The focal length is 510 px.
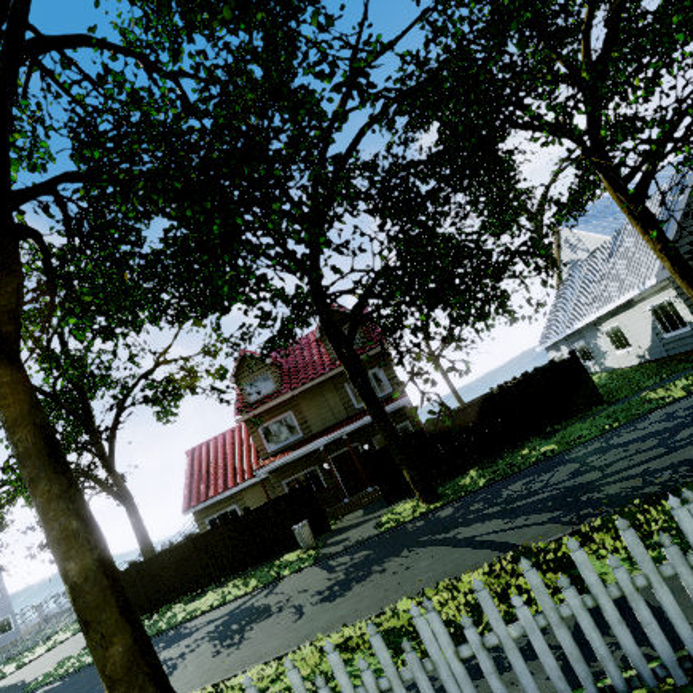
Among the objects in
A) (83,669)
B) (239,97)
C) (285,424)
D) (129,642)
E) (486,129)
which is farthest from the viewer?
(285,424)

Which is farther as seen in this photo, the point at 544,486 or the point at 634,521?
the point at 544,486

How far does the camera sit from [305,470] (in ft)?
82.2

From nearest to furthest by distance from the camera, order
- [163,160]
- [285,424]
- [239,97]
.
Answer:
[239,97] → [163,160] → [285,424]

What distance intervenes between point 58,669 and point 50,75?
18952 mm

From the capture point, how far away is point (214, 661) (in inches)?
378

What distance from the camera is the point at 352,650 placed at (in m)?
6.94

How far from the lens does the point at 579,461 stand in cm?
1267

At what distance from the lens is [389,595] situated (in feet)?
29.3

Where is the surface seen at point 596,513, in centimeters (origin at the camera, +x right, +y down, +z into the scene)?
(391, 268, 840)

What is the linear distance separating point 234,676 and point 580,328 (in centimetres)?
2633

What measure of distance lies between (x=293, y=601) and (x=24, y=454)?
7.12 metres

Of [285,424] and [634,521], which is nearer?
[634,521]

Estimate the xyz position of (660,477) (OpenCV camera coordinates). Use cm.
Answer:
(506, 216, 876)

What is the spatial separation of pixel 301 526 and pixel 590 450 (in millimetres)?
9384

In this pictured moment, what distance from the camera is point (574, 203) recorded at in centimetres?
2275

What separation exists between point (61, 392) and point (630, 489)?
26830mm

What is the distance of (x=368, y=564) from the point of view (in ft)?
38.8

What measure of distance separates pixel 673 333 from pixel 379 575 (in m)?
16.5

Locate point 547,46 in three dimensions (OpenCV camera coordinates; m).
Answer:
(1.51, -2.29, 4.20)

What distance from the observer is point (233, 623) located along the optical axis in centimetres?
1210

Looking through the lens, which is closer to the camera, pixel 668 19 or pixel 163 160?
pixel 163 160

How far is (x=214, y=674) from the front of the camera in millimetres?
8842
